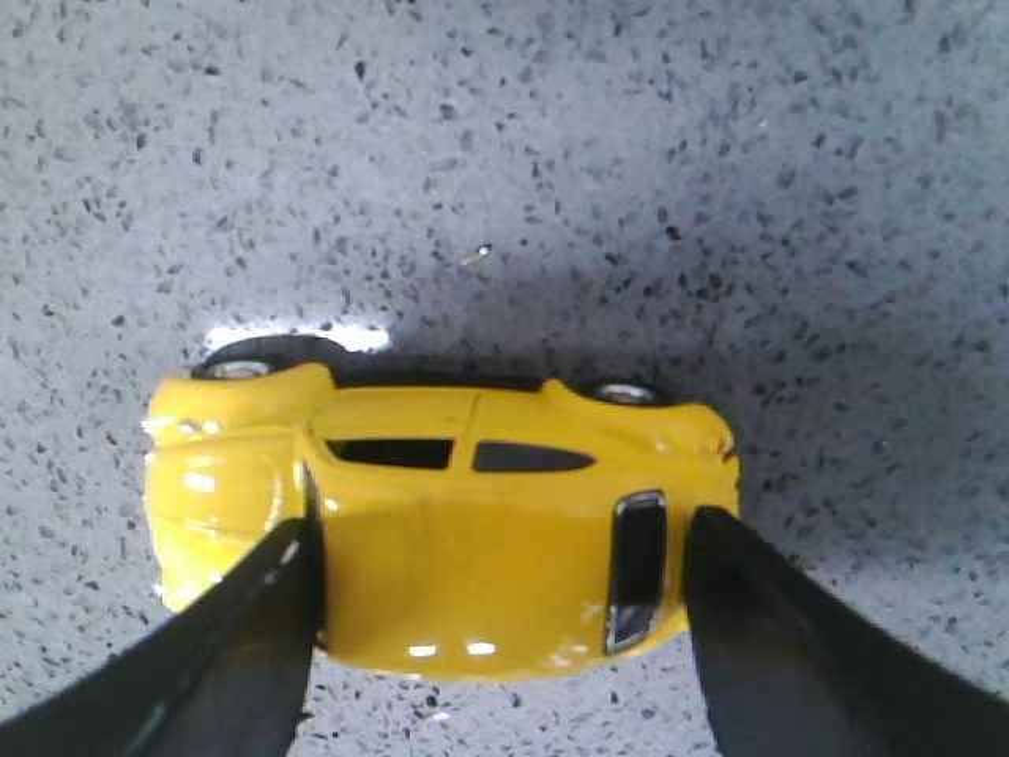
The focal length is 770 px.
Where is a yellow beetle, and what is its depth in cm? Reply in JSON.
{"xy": [506, 521], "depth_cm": 10.9}
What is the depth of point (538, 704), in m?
0.161
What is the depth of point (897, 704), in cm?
6.7
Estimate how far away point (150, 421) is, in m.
0.127
